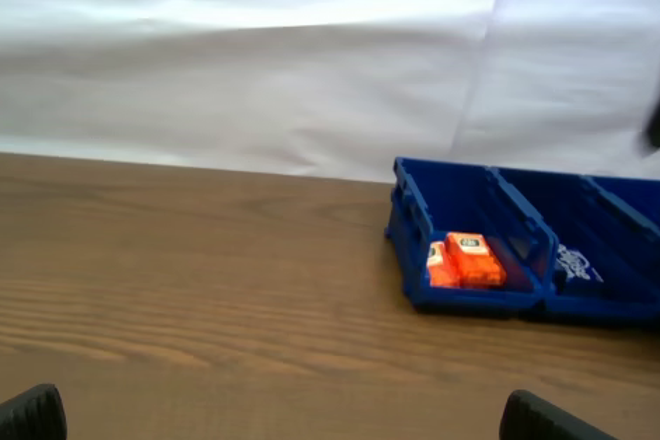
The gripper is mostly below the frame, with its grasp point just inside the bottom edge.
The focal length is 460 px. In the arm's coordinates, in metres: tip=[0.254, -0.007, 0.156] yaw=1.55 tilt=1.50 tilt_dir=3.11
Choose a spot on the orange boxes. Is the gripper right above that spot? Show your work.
Orange boxes: pixel (465, 261)
Where the gripper would land: below the picture
Gap right in the picture ≈ 0.162 m
Gap up in the picture ≈ 0.282 m
Picture right, in the arm's axes = (cos(yaw), sin(yaw)) = (cos(1.55), sin(1.55)) = (0.021, 1.000)
Picture up, in the arm's axes = (-sin(yaw), cos(yaw)) = (-1.000, 0.021)
Move = gap right × picture right + gap up × picture up = 0.162 × (0.021, 1.000) + 0.282 × (-1.000, 0.021) = (-0.279, 0.168) m
Target = tip + move = (0.254, -0.007) + (-0.279, 0.168) = (-0.025, 0.161) m
Length of the move = √((-0.279)² + 0.168²) = 0.326 m
Lined up (within 0.02 m)? 0.326 ≥ 0.02, so no
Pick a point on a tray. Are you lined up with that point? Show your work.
Tray: pixel (402, 223)
Where the gripper would land: below the picture
Gap right in the picture ≈ 0.113 m
Gap up in the picture ≈ 0.331 m
Picture right, in the arm's axes = (cos(yaw), sin(yaw)) = (cos(1.55), sin(1.55)) = (0.021, 1.000)
Picture up, in the arm's axes = (-sin(yaw), cos(yaw)) = (-1.000, 0.021)
Move = gap right × picture right + gap up × picture up = 0.113 × (0.021, 1.000) + 0.331 × (-1.000, 0.021) = (-0.329, 0.120) m
Target = tip + move = (0.254, -0.007) + (-0.329, 0.120) = (-0.075, 0.113) m
Length of the move = √((-0.329)² + 0.120²) = 0.350 m
Lined up (within 0.02 m)? 0.350 ≥ 0.02, so no
